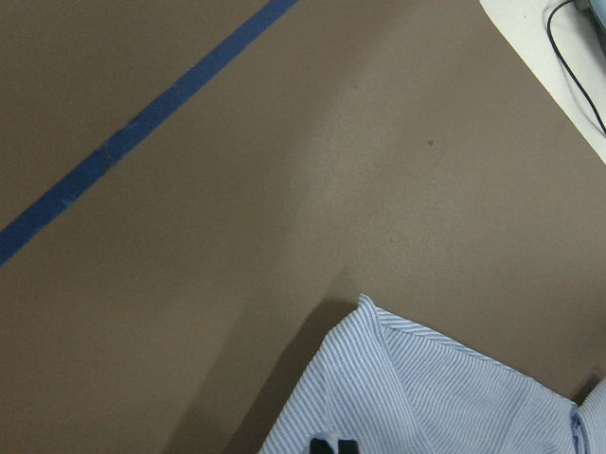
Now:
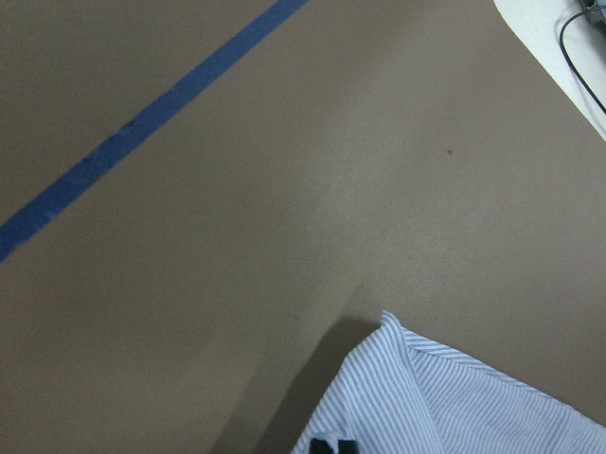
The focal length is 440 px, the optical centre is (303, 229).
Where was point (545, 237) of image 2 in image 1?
[517, 223]
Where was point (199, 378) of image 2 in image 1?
[199, 347]
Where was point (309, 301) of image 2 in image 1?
[297, 280]
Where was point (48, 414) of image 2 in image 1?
[69, 377]
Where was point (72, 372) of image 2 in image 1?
[88, 340]
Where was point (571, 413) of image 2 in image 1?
[532, 384]
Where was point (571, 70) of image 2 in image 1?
[556, 56]
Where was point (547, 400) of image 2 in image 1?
[511, 373]
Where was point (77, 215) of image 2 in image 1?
[89, 202]
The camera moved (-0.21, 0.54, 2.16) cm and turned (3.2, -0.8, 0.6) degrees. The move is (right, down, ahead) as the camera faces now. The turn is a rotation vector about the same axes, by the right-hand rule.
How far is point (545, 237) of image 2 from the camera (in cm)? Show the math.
In image 1: (517, 223)
Lens distortion: small
Without the rotation = (517, 223) rotated by (-3.2, 0.8, -0.6) degrees = (525, 245)
Shift in x = 525 - 545 = -20 px
Pixels from centre = 525 - 303 = 222 px
Depth = (focal length × move right - pixels from centre × move ahead) / shift = (440 × (-0.21) - 222 × 2.16) / (-20) = (-92.4 - 479.52) / (-20) = -571.92 / (-20) = 28.6 cm
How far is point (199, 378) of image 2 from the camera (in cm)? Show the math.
In image 1: (199, 347)
Lens distortion: small
Without the rotation = (199, 347) rotated by (-3.2, 0.8, -0.6) degrees = (205, 374)
Shift in x = 205 - 199 = 6 px, too small to triangulate
Depth ≈ 17.9 cm
